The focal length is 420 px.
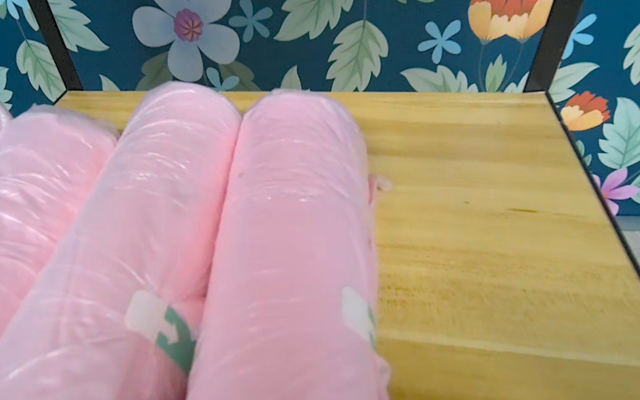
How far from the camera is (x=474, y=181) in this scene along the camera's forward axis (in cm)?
19.3

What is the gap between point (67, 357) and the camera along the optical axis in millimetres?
82

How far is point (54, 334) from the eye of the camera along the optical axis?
0.279ft

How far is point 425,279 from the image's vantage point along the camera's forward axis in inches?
6.18

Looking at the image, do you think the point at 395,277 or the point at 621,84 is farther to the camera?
the point at 621,84

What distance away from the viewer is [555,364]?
0.13m

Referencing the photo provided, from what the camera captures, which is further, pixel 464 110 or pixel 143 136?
pixel 464 110

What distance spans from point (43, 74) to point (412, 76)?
321mm

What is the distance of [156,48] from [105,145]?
21.7 centimetres

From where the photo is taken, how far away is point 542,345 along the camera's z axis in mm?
137

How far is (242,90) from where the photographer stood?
1.194ft

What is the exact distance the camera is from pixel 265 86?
1.189 ft

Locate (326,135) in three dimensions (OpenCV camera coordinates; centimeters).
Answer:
(0.1, -1.9, 13.4)

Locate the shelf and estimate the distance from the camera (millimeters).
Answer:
(516, 287), 153 millimeters

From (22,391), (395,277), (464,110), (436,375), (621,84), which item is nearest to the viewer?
(22,391)

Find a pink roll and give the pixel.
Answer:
(293, 236)

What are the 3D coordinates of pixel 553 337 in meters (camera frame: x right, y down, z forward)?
(0.074, 0.041, 0.139)

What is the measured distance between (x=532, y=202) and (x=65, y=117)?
0.19 metres

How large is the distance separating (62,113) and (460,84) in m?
0.31
